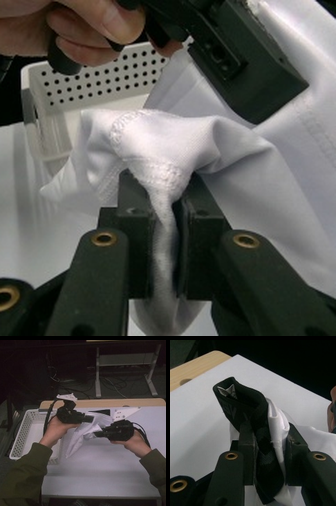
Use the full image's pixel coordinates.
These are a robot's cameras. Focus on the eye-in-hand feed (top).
<question>What's the range from the camera to the stitched white hem at pixel 160,171 in mm?</question>
<answer>86 millimetres.</answer>
<question>Say which is more distant from the camera: pixel 249,107 or pixel 279,267.</question>
<answer>Pixel 249,107.</answer>
<question>Less than 80 millimetres between the lens and pixel 91,49? Write 1 for yes and 0 for no.</question>
<answer>0</answer>
<question>Compute the depth of pixel 202,261 in camera coordinates. (Unit: mm)</question>
<answer>79 millimetres.</answer>
<question>Tell me how far it is between the stitched white hem at pixel 160,171 and pixel 230,263. (Unit: mm)</question>
<answer>32 millimetres.</answer>
<question>Which is the closer of the two, pixel 230,263 or pixel 170,164?</question>
<answer>Pixel 230,263.</answer>
